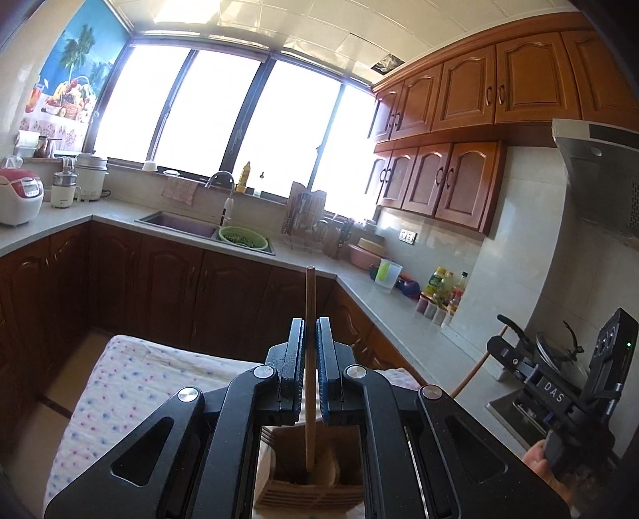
- sensor-to-spot at x=298, y=94 distance: 1664 millimetres.
- the spot at x=100, y=284 minus the spot at x=515, y=218 depth: 356 millimetres.
- viewer distance to the spot at x=352, y=171: 1961 millimetres.
- which farther the spot at x=456, y=220 vs the spot at x=189, y=361: The spot at x=456, y=220.
